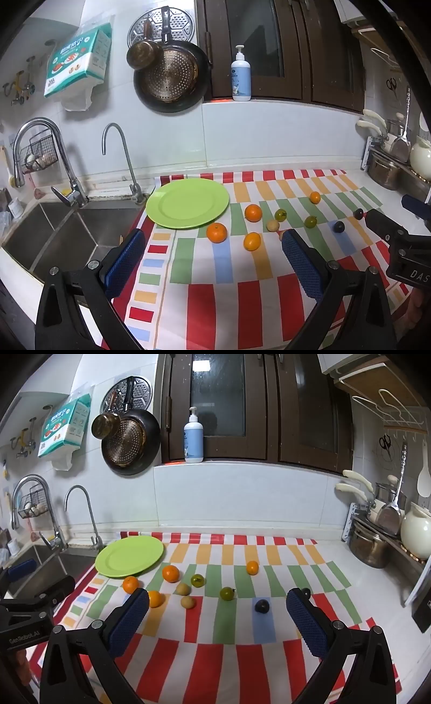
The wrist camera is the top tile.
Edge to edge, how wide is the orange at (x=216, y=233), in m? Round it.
0.04 m

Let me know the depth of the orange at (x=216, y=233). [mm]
303 mm

